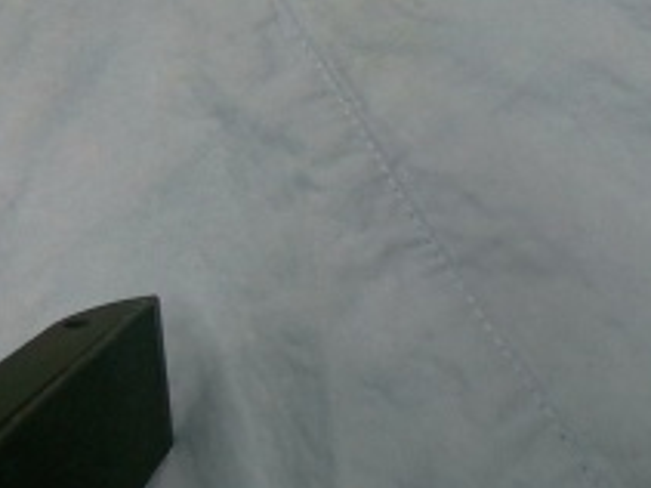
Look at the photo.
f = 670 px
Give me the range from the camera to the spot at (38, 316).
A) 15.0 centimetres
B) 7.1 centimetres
A
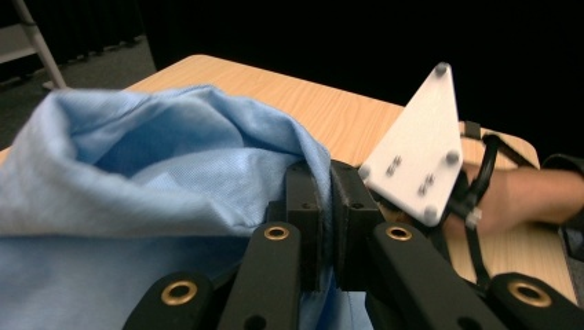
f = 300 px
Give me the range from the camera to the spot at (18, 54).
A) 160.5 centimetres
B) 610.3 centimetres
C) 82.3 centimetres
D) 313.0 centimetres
A
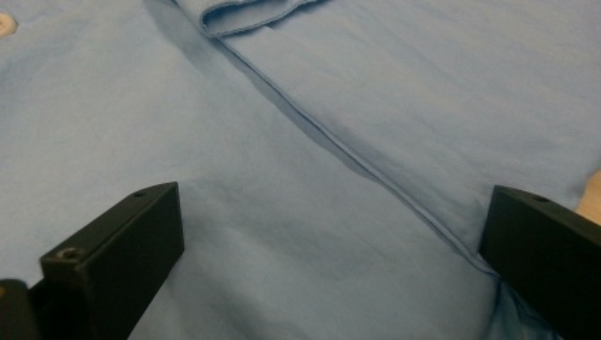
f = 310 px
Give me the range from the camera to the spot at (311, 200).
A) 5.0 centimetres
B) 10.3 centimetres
B
